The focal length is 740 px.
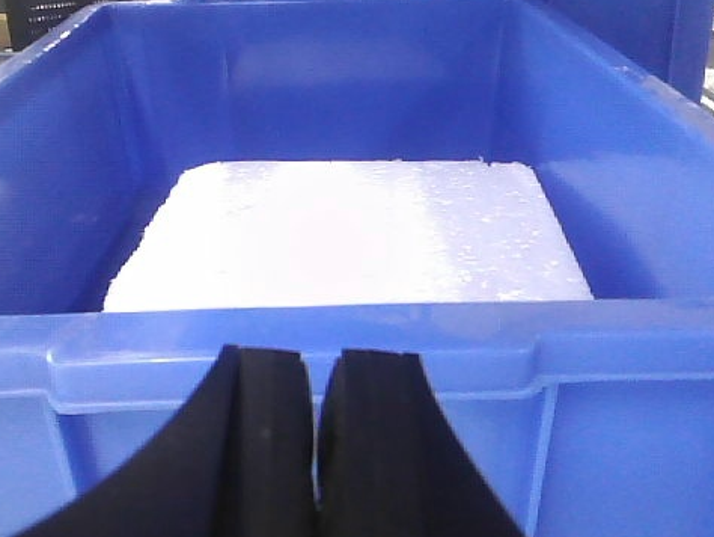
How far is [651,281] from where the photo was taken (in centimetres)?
33.9

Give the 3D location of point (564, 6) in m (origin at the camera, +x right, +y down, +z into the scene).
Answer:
(0.167, -0.212, 0.613)

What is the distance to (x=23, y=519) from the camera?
226 mm

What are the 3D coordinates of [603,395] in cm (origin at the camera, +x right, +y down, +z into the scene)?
(6.5, 3.3, 20.6)

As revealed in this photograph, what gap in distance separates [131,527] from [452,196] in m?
0.410

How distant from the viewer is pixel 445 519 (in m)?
0.084

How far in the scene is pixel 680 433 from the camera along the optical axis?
21.7cm

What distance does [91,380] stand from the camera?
0.177 meters

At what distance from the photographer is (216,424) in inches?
3.62

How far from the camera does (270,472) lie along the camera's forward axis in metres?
0.090

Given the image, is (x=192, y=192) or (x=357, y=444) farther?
(x=192, y=192)

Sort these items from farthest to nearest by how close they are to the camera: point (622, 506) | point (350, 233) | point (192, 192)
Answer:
point (192, 192), point (350, 233), point (622, 506)

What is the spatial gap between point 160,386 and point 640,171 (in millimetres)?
255

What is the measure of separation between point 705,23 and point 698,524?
1.707ft

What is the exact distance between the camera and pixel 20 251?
1.262 ft

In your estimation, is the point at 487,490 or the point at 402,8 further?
the point at 402,8

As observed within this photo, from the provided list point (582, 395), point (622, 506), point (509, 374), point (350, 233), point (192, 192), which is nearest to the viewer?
point (509, 374)

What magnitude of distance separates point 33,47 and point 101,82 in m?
0.083

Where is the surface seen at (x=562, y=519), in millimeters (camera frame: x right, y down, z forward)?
(61, 75, 233)

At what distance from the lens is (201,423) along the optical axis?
0.092m

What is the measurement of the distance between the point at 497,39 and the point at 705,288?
13.87 inches

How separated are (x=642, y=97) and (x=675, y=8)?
1.093 feet
